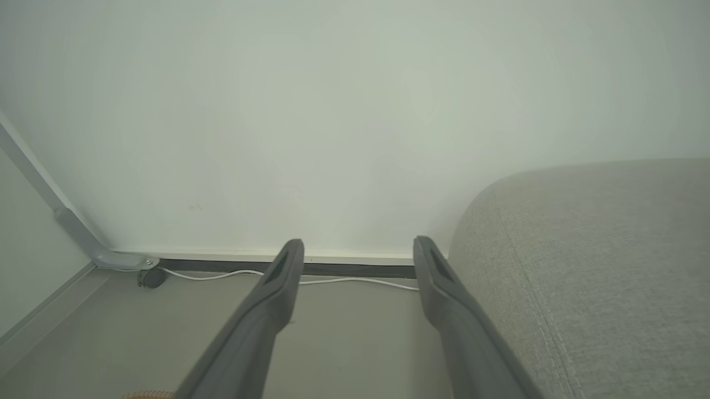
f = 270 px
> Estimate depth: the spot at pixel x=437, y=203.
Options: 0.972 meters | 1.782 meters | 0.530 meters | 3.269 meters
0.530 meters
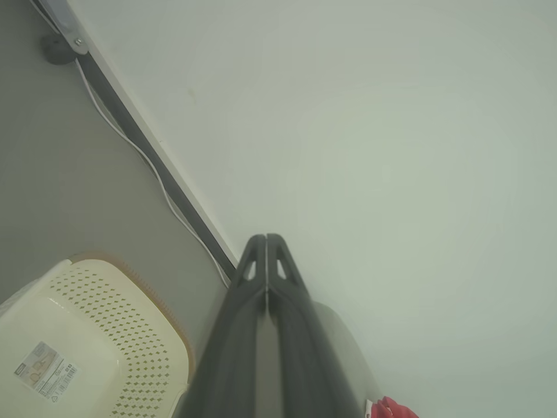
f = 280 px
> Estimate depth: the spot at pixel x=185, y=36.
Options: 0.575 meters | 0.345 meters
0.575 meters
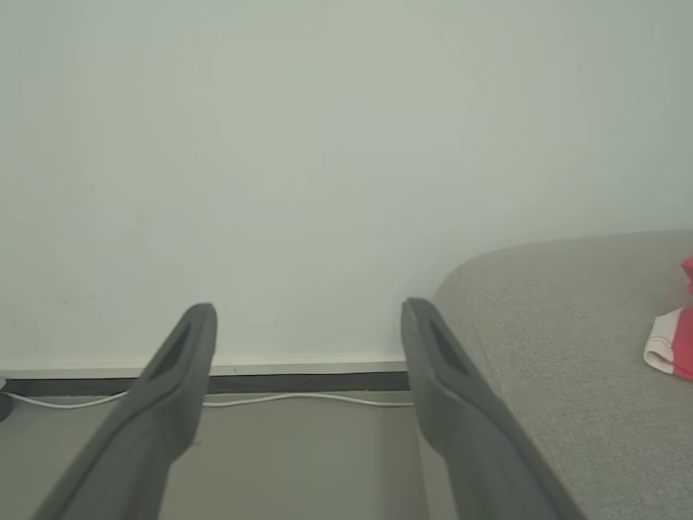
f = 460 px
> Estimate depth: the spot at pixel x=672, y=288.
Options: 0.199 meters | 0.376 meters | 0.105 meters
0.376 meters
